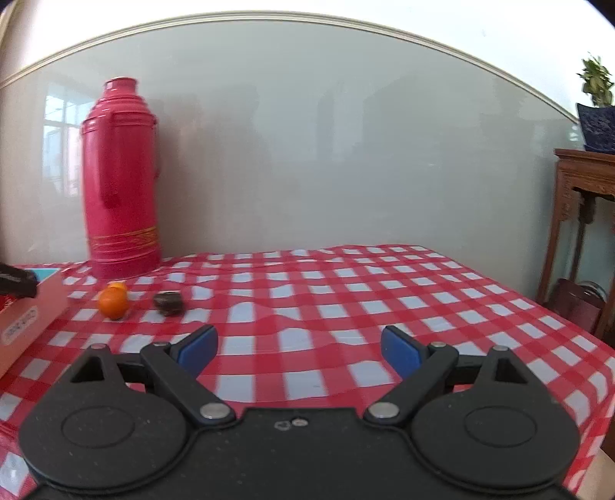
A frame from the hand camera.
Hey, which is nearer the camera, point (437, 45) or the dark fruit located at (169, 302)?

The dark fruit located at (169, 302).

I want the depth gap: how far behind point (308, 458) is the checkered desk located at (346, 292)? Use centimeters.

34.7 cm.

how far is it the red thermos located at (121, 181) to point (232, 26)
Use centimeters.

41.4 cm.

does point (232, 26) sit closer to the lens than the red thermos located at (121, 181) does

No.

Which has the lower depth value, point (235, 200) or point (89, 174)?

Point (89, 174).

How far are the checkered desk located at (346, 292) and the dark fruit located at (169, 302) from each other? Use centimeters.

23.2 cm.

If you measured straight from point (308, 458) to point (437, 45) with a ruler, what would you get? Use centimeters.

84.6 cm.

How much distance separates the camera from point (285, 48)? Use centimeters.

48.7 cm.

